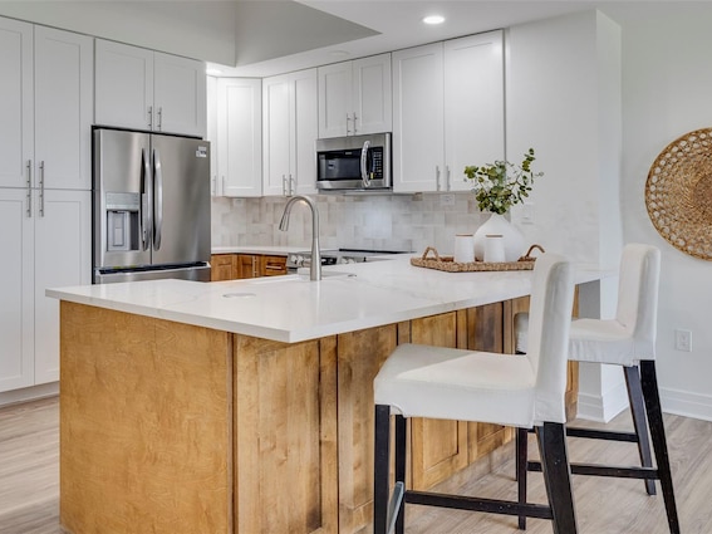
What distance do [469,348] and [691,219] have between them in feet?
5.89

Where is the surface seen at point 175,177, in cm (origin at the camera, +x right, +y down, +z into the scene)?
(-126, -62, 436)

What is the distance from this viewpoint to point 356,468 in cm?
201

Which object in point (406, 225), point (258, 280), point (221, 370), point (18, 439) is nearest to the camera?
point (221, 370)

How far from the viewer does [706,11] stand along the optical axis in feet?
11.1

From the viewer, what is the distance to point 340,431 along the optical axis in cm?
196

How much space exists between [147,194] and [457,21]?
226cm

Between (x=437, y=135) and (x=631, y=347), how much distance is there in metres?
2.30

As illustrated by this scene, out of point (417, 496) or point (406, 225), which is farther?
point (406, 225)

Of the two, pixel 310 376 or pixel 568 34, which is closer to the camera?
pixel 310 376

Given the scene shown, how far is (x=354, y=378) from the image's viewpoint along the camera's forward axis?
2004 mm

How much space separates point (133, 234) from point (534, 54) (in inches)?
109

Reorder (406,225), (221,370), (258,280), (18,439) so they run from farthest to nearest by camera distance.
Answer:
(406,225) > (18,439) > (258,280) > (221,370)

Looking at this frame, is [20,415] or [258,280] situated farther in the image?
[20,415]

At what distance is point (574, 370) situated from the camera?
3474 millimetres

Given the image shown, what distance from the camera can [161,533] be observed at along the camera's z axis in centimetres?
185

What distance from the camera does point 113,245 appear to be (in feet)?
13.5

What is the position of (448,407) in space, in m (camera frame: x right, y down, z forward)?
(0.24, 0.36, 1.58)

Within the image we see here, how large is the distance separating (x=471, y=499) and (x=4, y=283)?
3102mm

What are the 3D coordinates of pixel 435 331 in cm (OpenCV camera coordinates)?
(30, 24, 235)

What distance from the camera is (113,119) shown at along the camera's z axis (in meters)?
4.11

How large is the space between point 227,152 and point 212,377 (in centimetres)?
394

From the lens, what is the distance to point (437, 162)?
4167mm
